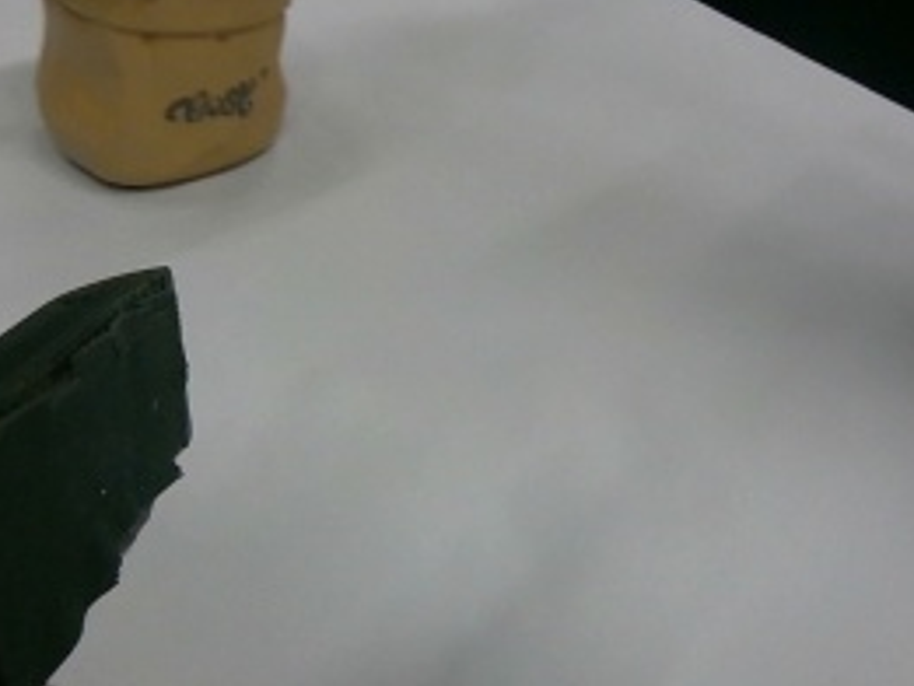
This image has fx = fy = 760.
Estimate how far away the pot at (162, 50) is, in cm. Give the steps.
Real span ≈ 7.3 cm
Edge pixels: (43, 21), (285, 21)
Apparent span = 285 - 43 = 242 px
Distance = focal length × real span / apparent span = 760 × 7.3 / 242 = 22.9 cm
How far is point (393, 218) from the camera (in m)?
0.283
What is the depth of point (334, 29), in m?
0.380
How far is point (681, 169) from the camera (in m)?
0.363
